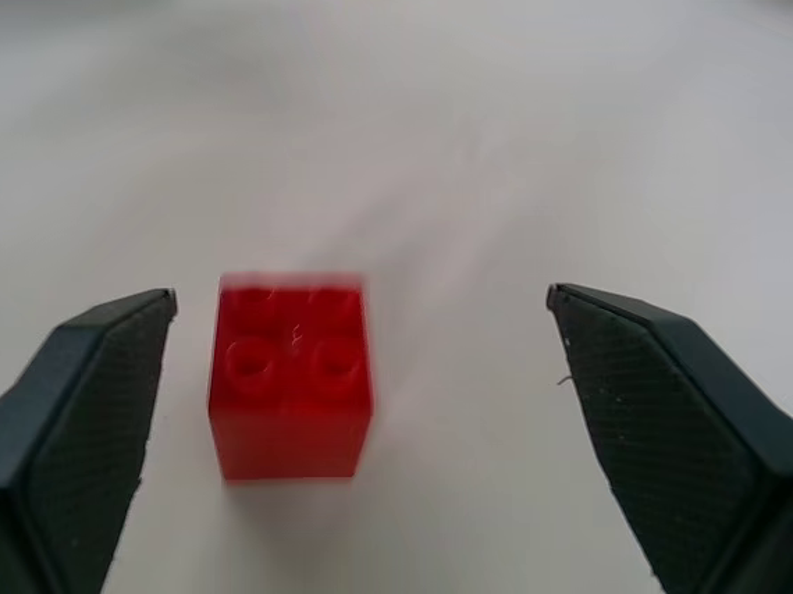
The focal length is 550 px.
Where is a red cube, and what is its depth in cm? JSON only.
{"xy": [291, 373], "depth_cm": 10.6}
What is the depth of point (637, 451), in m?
0.076
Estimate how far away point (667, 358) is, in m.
0.070
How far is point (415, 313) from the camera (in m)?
0.159
